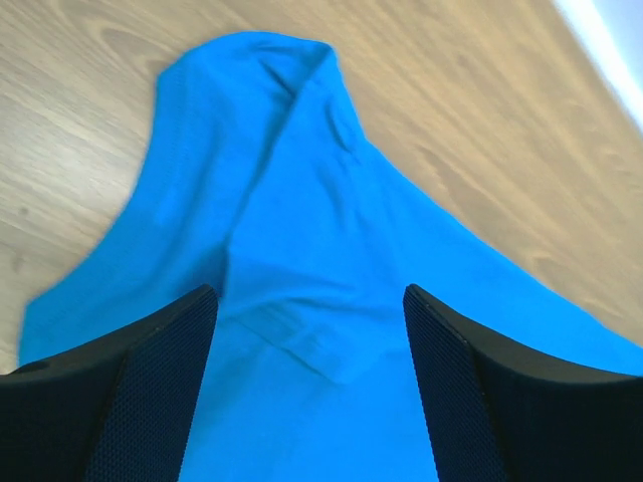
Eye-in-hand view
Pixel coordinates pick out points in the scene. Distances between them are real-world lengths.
Distance from pixel (134, 409) to pixel (153, 142)? No need to be exact. 182 millimetres.
Can you tell how much farther the camera is from pixel (395, 211) than from pixel (134, 409)? No need to be exact. 229 millimetres.
Say how far pixel (395, 211) is from pixel (221, 121). No need to be exact. 149 millimetres.
Hey, which is nearer the camera, pixel (318, 205) or pixel (70, 394)? Pixel (70, 394).
